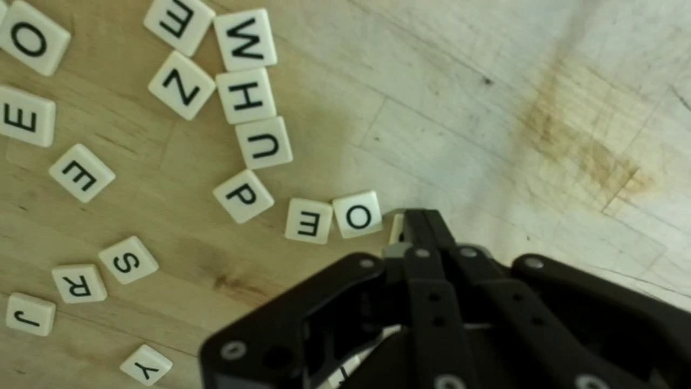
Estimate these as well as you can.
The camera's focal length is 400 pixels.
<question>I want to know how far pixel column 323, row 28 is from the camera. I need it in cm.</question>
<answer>~14.3 cm</answer>
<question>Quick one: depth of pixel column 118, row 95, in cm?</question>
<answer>~15.1 cm</answer>
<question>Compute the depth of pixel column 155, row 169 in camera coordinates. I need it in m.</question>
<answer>~0.163 m</answer>
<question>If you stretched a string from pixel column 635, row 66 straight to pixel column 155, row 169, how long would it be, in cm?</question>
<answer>~19.2 cm</answer>
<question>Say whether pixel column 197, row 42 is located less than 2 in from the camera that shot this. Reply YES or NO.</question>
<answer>NO</answer>
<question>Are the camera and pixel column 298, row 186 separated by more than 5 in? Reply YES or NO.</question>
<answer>YES</answer>
